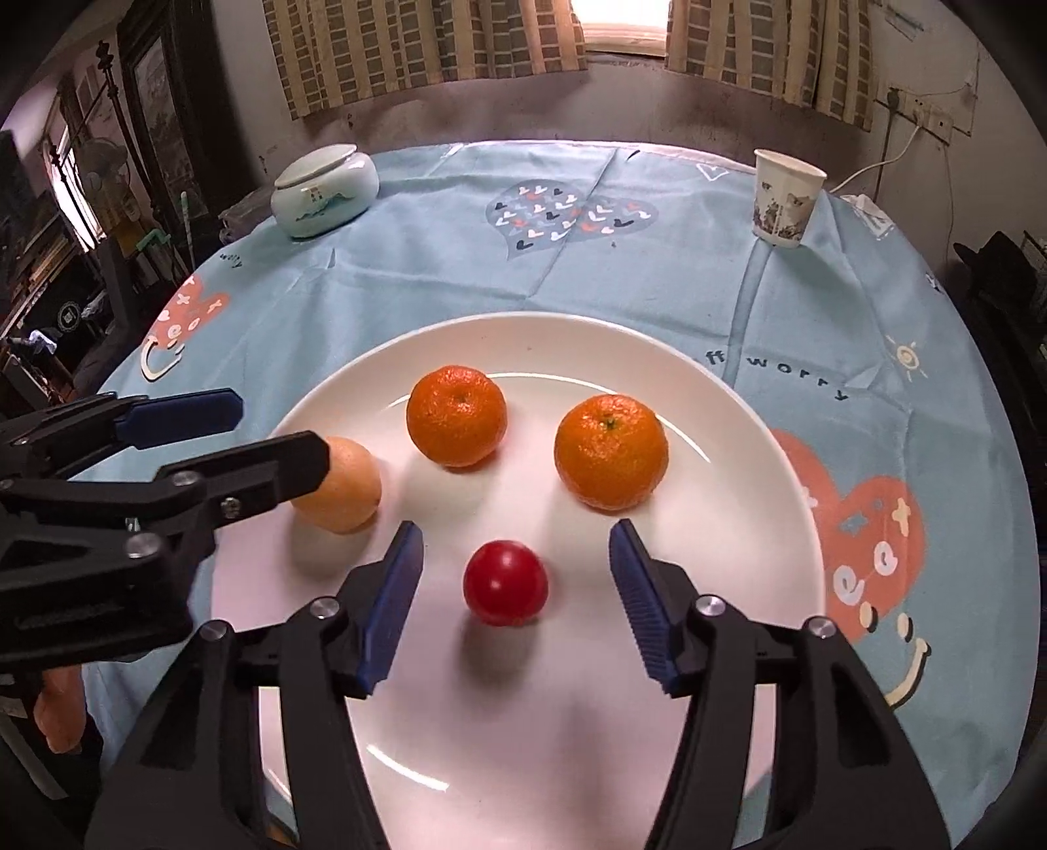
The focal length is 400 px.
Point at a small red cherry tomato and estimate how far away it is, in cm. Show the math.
Pixel: (503, 586)
Opposite edges: (463, 583), (548, 583)
Size in pixels = 548 - 463 = 85 px
True size ≈ 3.0 cm
Depth = focal length * true size / size in pixels = 400 * 3.0 / 85 = 14.1 cm
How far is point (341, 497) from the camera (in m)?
0.156
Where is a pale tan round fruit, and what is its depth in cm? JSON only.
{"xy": [343, 503], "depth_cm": 15.7}
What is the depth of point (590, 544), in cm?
16.0
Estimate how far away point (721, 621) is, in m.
0.069
